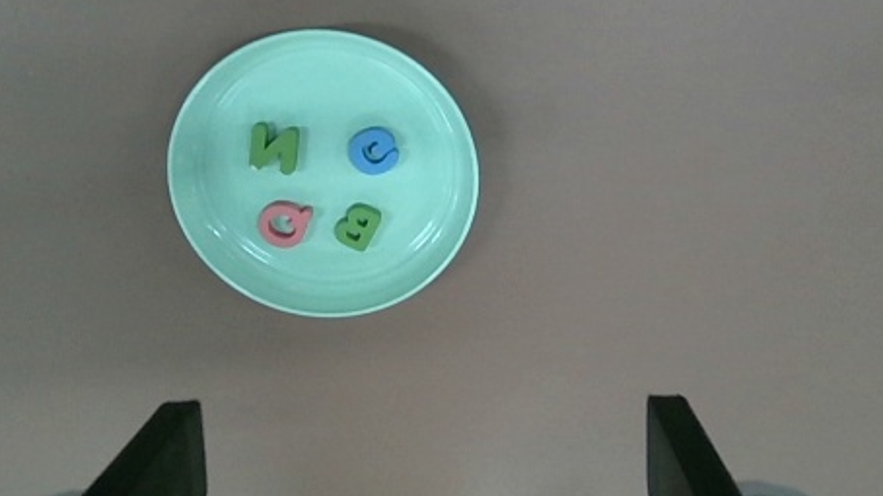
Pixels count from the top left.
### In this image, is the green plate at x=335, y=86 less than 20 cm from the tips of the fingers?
No.

